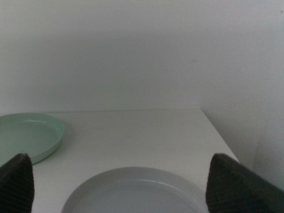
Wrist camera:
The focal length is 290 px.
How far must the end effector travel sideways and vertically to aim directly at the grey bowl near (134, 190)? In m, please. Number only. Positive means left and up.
(-0.032, -0.186)
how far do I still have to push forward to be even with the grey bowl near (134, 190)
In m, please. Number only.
0.227
